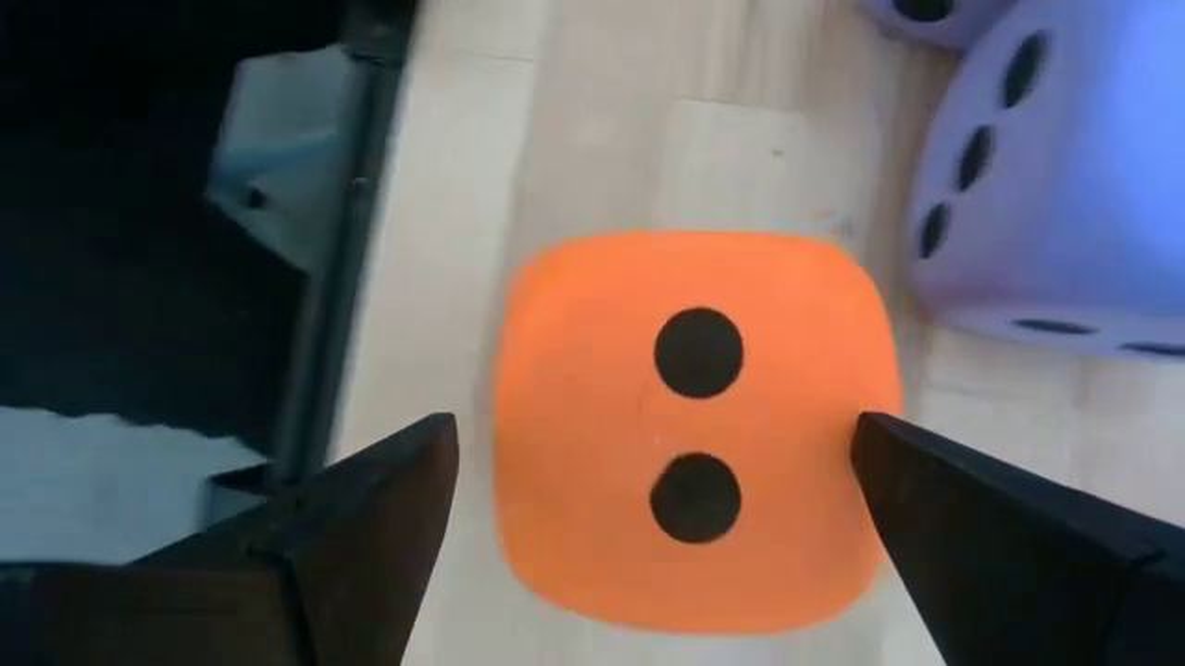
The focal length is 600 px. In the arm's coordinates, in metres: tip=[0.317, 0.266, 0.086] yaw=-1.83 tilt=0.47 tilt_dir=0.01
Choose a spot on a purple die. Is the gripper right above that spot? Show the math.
Purple die: at (1043, 224)
Where the gripper would land: (657, 436)
Error right in the image ≈ 0.082 m
Error up in the image ≈ 0.043 m
Image right, in the arm's axes = (cos(yaw), sin(yaw)) = (cos(-1.83), sin(-1.83)) = (-0.256, -0.967)
Image up, in the arm's axes = (-sin(yaw), cos(yaw)) = (0.967, -0.256)
Move = error right × image right + error up × image up = 0.082 × (-0.256, -0.967) + 0.043 × (0.967, -0.256) = (0.021, -0.090) m
Goal = tip + move = (0.317, 0.266) + (0.021, -0.090) = (0.338, 0.176) m
Length of the move = √(0.021² + (-0.090)²) = 0.092 m
Lined up (within 0.02 m)? 0.092 ≥ 0.02, so no
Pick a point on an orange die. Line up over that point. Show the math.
Orange die: at (693, 496)
Where the gripper would land: (657, 436)
Error right in the image ≈ 0.007 m
Error up in the image ≈ -0.011 m
Image right, in the arm's axes = (cos(yaw), sin(yaw)) = (cos(-1.83), sin(-1.83)) = (-0.256, -0.967)
Image up, in the arm's axes = (-sin(yaw), cos(yaw)) = (0.967, -0.256)
Move = error right × image right + error up × image up = 0.007 × (-0.256, -0.967) + (-0.011) × (0.967, -0.256) = (-0.012, -0.004) m
Goal = tip + move = (0.317, 0.266) + (-0.012, -0.004) = (0.305, 0.262) m
Length of the move = √((-0.012)² + (-0.004)²) = 0.013 m
Already lined up (within 0.02 m)? 0.013 < 0.02, so yes
